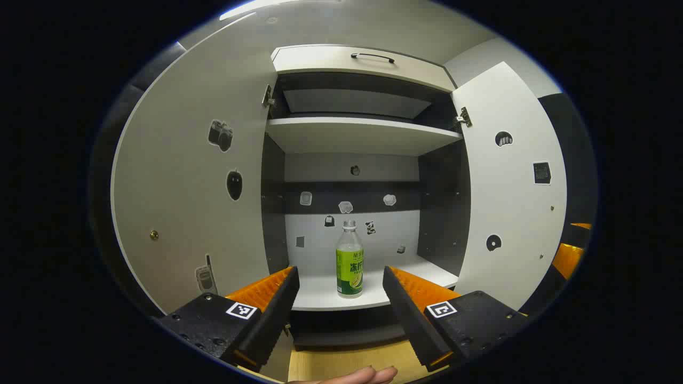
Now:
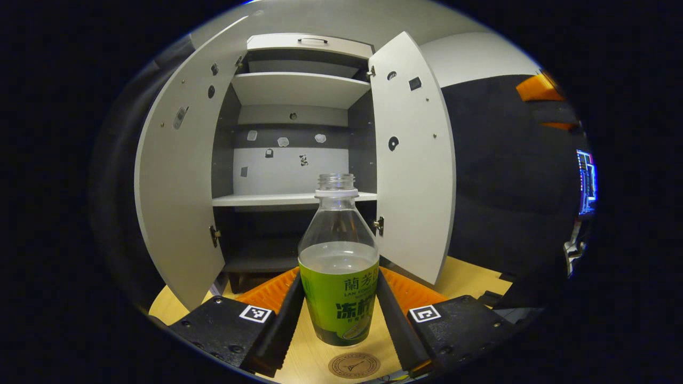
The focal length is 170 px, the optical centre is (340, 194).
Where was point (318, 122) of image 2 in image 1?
[386, 178]
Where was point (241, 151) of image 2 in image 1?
[294, 218]
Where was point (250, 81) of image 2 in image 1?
[293, 128]
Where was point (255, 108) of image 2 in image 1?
[304, 159]
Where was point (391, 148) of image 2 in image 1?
[490, 248]
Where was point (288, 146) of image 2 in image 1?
[352, 213]
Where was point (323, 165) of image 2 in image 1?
[392, 232]
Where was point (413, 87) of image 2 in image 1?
[534, 179]
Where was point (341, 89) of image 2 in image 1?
[418, 138]
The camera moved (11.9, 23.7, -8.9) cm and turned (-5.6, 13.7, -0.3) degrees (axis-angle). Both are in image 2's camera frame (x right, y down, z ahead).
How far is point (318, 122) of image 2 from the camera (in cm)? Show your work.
Same point in image 1: (386, 178)
Lens distortion: too large to triangulate
Depth ≈ 68.6 cm
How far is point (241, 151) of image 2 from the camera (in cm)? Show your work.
Same point in image 1: (294, 218)
Lens distortion: too large to triangulate
Depth ≈ 59.4 cm
